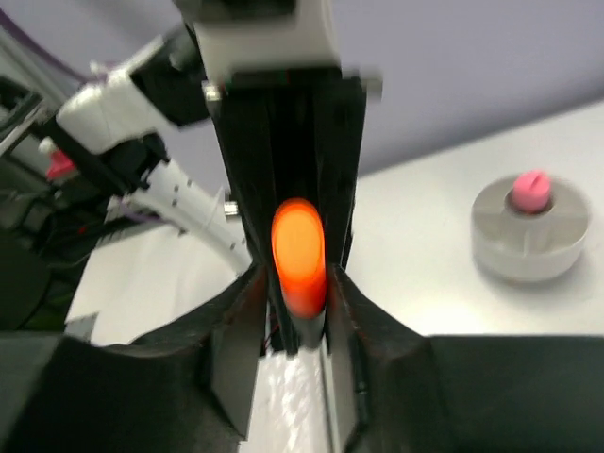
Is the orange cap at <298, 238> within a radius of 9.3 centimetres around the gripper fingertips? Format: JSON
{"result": true}
